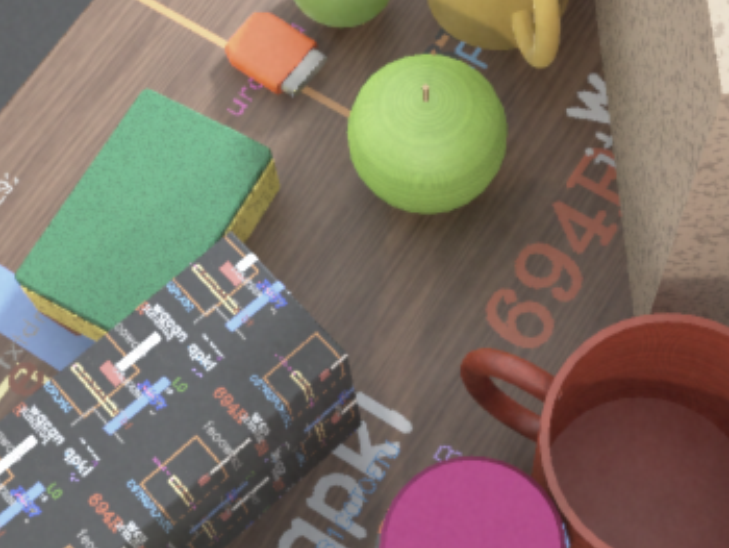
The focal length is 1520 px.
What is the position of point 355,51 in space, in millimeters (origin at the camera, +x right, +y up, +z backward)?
(-4, 100, -679)

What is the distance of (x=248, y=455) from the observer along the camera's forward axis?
1.756ft

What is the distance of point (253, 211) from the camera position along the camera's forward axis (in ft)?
2.086

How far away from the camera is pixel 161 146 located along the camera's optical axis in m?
0.627

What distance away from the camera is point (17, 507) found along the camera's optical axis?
20.34 inches

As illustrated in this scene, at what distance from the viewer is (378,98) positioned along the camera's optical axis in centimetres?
60.6

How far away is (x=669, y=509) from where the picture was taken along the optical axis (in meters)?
0.592

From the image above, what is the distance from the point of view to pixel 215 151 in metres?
0.625

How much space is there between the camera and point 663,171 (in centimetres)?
52.5

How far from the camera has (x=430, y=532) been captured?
48.5 centimetres
